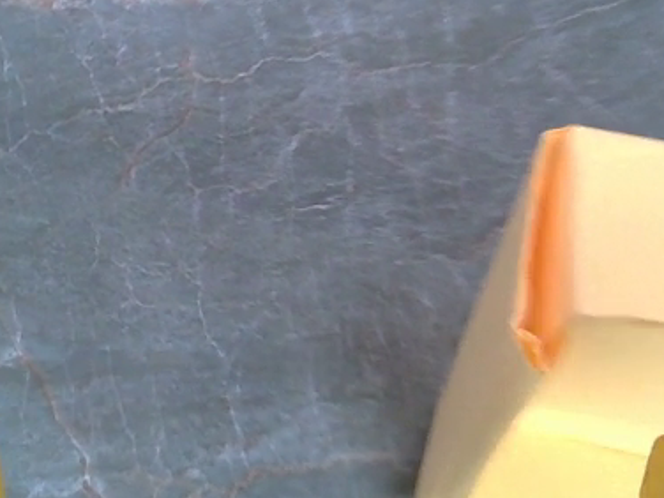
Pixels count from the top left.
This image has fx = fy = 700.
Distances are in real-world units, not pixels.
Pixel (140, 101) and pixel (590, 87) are 135 mm apart.
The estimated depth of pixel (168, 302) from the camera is 182 mm.
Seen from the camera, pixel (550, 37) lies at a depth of 214 mm.
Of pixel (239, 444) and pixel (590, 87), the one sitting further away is pixel (590, 87).
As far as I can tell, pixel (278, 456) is 179 mm from the camera.
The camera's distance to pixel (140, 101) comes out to 191 mm.
